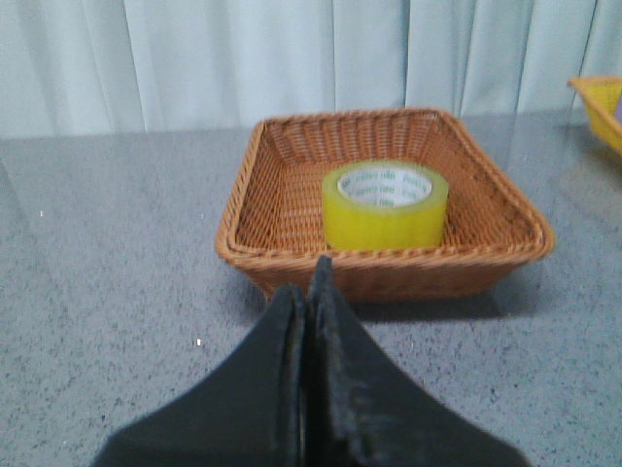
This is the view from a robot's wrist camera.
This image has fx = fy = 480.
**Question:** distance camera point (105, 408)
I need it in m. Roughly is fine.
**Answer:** About 0.30 metres.

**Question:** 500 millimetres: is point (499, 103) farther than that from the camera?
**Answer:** yes

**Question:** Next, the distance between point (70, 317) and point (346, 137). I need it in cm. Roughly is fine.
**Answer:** Roughly 37 centimetres in a straight line.

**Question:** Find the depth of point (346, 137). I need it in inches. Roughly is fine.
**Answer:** 24 inches from the camera.

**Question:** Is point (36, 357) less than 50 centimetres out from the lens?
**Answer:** yes

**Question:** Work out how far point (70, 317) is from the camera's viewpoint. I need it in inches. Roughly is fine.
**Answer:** Roughly 15 inches from the viewpoint.

